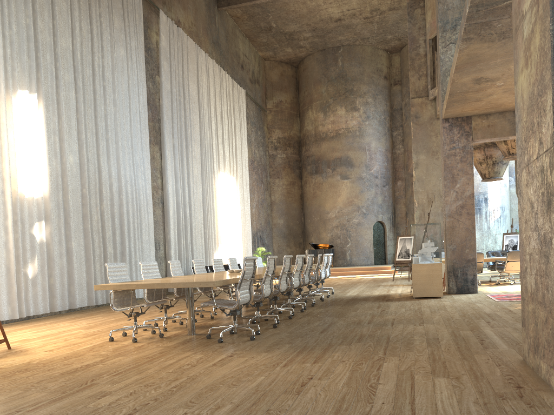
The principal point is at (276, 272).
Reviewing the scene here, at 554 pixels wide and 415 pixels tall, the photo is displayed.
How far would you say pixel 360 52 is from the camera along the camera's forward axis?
24.1 meters

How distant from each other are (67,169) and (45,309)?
3.02m

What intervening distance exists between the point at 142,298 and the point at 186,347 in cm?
813

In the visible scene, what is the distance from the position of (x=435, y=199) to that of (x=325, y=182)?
8593 millimetres

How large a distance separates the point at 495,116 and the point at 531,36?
290 inches

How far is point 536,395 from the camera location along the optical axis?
3154mm

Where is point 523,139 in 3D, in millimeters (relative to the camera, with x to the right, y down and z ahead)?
(1989, -1065, 3830)

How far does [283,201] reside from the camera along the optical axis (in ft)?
85.1

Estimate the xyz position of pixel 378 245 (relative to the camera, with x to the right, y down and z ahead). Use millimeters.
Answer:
(5303, -1367, 24857)

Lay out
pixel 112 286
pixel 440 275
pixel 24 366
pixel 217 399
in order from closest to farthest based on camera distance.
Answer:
1. pixel 217 399
2. pixel 24 366
3. pixel 112 286
4. pixel 440 275

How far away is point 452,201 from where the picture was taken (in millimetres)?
10429

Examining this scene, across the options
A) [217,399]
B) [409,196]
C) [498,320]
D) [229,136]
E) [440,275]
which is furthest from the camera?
[409,196]

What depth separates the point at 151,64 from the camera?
14146 mm

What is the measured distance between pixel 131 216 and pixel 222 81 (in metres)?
9.22

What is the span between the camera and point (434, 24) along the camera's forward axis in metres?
16.3

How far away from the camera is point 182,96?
15.6 m

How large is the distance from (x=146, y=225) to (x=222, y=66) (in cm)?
969

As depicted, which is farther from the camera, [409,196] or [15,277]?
[409,196]

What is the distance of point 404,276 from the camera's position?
18.8m

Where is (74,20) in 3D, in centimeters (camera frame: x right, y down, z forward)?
(-452, -560, 1060)

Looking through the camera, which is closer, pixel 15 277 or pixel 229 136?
pixel 15 277

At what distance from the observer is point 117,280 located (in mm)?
6331

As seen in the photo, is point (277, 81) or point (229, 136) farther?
point (277, 81)
